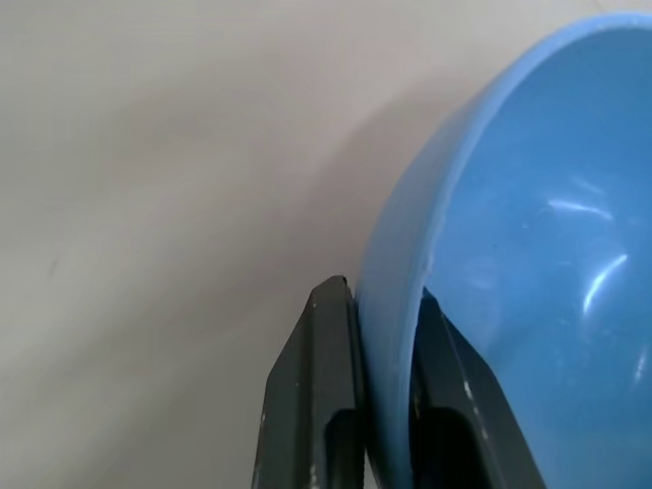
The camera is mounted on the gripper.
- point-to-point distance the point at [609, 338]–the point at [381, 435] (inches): 4
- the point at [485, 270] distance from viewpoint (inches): 5
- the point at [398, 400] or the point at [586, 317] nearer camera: point at [398, 400]
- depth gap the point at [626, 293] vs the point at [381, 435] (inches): 3
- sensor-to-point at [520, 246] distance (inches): 5
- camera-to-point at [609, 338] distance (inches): 5
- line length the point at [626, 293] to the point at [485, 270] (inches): 2
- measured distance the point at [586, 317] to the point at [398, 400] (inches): 4
